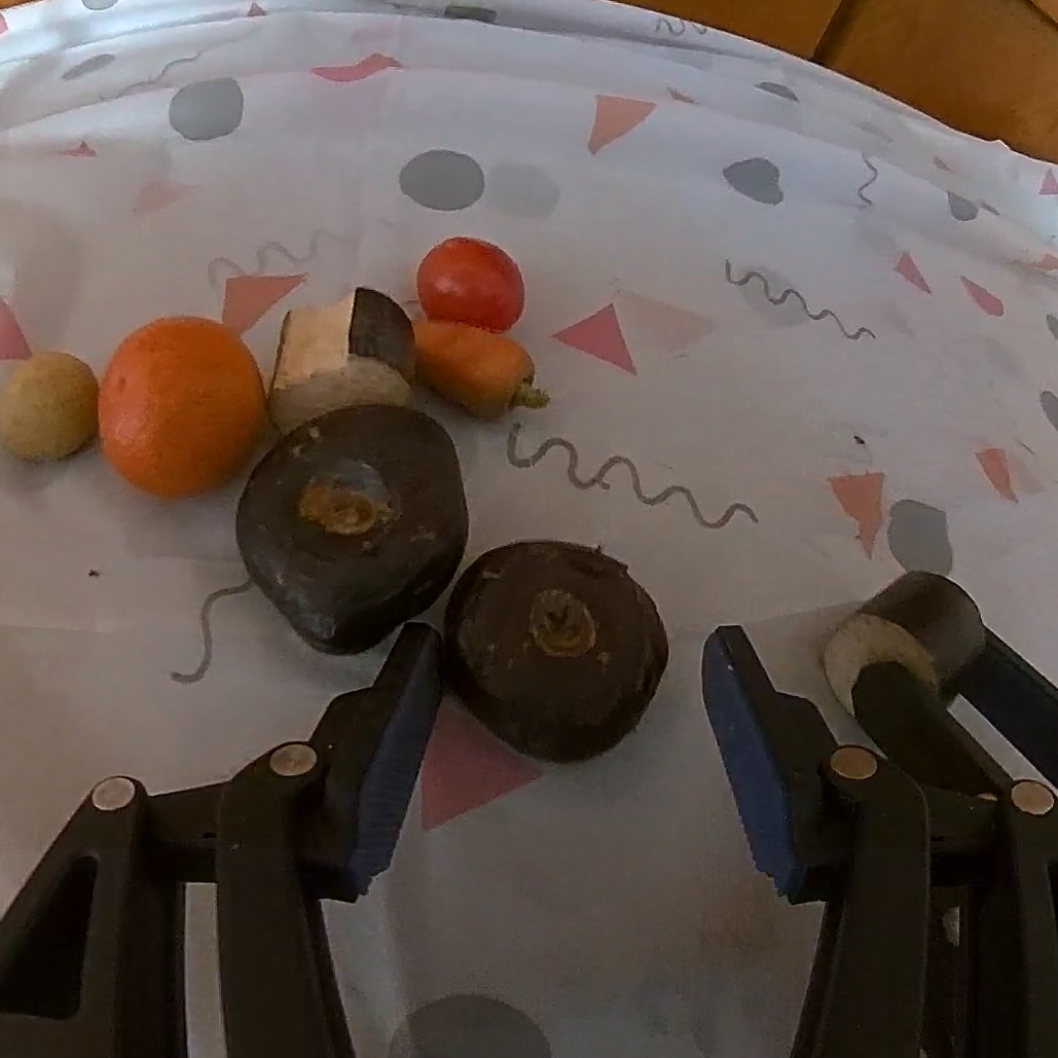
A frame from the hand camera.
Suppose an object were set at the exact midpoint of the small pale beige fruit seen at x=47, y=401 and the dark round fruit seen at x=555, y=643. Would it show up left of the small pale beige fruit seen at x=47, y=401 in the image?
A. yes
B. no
B. no
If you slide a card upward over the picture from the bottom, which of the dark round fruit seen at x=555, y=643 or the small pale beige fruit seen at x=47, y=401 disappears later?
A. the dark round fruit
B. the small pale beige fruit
B. the small pale beige fruit
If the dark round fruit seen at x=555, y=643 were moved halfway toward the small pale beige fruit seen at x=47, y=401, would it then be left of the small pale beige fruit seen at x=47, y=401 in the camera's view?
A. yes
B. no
B. no
